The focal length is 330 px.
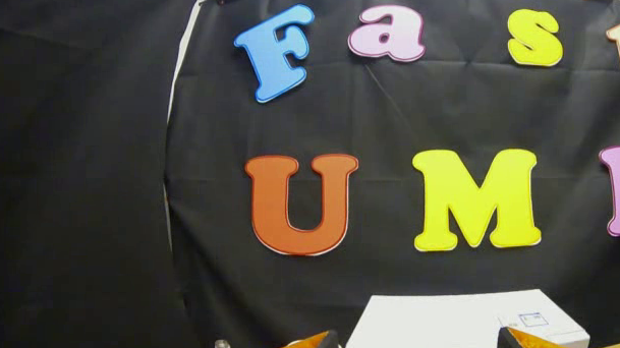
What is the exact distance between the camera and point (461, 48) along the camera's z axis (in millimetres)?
796

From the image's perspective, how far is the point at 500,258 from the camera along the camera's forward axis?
0.710 m

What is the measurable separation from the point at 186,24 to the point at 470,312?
47.22 inches

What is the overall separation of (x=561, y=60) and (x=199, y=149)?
3.684 feet

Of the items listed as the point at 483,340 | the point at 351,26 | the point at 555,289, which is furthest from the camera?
the point at 351,26

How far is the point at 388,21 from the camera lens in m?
0.870

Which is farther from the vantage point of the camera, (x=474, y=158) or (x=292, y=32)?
(x=292, y=32)

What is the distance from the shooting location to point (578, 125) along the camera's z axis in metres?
0.662

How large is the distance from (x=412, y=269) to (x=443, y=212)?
0.186m

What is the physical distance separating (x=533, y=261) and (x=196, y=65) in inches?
47.16

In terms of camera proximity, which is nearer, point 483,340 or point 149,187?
point 483,340

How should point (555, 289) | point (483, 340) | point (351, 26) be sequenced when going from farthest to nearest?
point (351, 26)
point (555, 289)
point (483, 340)

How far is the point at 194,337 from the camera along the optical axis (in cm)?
84.5

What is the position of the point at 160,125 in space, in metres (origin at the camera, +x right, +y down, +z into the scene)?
(-0.449, -0.156, 0.873)

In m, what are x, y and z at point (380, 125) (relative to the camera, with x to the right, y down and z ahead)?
(0.178, -0.144, 0.826)

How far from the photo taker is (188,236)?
89.7 centimetres

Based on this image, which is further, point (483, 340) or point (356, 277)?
point (356, 277)

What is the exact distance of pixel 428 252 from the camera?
76.1 cm

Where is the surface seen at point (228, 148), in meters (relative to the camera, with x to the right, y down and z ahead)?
(-0.235, -0.082, 0.906)

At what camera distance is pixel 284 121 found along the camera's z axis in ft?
2.914

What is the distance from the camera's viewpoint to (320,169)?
84.6 cm

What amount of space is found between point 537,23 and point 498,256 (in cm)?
83.7

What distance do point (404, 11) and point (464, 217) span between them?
71.1 cm
